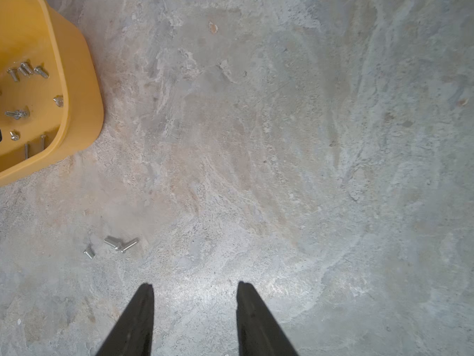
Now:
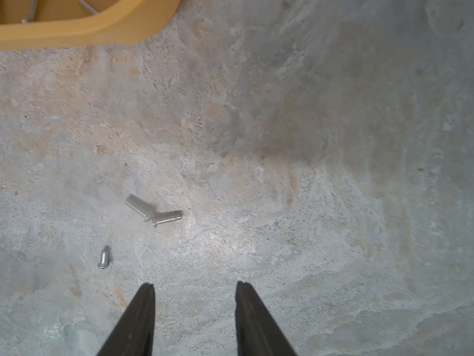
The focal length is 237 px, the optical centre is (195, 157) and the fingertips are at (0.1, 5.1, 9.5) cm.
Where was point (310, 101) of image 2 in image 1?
[185, 144]
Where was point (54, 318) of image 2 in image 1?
[83, 344]
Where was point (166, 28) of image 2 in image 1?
[103, 132]
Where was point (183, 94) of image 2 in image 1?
[120, 164]
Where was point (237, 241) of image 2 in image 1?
[175, 248]
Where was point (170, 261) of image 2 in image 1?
[140, 276]
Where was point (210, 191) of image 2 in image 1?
[149, 218]
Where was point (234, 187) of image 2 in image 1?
[162, 211]
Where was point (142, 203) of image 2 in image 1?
[114, 239]
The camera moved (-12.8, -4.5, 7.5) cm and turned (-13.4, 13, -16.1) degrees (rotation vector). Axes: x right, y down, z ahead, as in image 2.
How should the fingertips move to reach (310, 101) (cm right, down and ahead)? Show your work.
Match in image 1: (185, 144)
Lens distortion: small
Without the rotation = (185, 144) rotated by (13.4, -13, 16.1) degrees = (141, 75)
Disparity in x = 141 - 310 = -169 px
Pixels from centre = 141 - 195 = -54 px
Depth = (focal length × move right - pixels from centre × move ahead) / disparity = (237 × (-12.8) - (-54) × 7.5) / (-169) = (-3033.6 - (-405)) / (-169) = -2628.6 / (-169) = 15.6 cm
Right of the camera ≈ 7.6 cm
Down from the camera ≈ -3.4 cm
From the fingertips = (right, down, depth) - fingertips = (7.6, -3.4, 15.6) - (0.1, 5.1, 9.5) = (7.5, -8.5, 6.1) cm
Between the fingers? no
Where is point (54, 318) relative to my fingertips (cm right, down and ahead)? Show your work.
Match in image 1: (83, 344)
Lens distortion: small
Without the rotation = (83, 344) rotated by (13.4, -13, 16.1) degrees = (-14, 244)
Disparity in y = 244 - 318 = -74 px
Pixels from centre = 244 - 157 = 87 px
Depth = (focal length × move down - pixels from centre × move ahead) / disparity = (237 × (-4.5) - 87 × 7.5) / (-74) = (-1066.5 - 652.5) / (-74) = -1719 / (-74) = 23.2 cm
Right of the camera ≈ -13.8 cm
Down from the camera ≈ 14.6 cm
From the fingertips = (right, down, depth) - fingertips = (-13.8, 14.6, 23.2) - (0.1, 5.1, 9.5) = (-13.9, 9.5, 13.7) cm
Between the fingers? no
